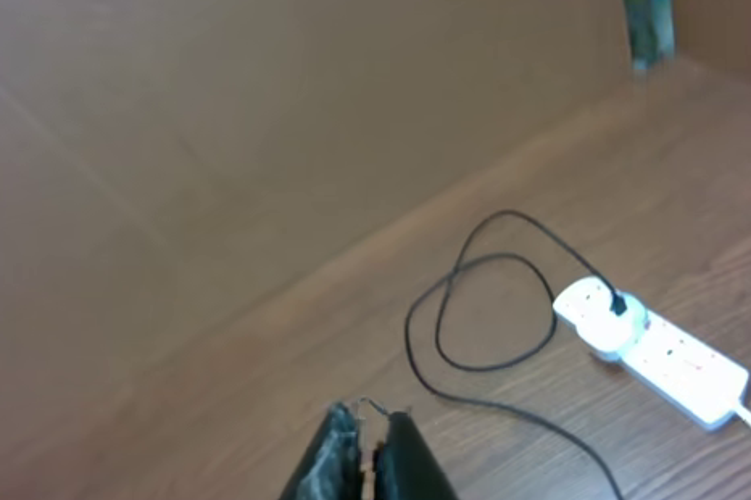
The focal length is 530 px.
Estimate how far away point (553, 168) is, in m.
0.814
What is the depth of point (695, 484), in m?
0.467
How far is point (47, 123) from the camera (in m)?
0.683
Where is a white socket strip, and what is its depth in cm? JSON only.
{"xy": [685, 370], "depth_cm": 50.9}
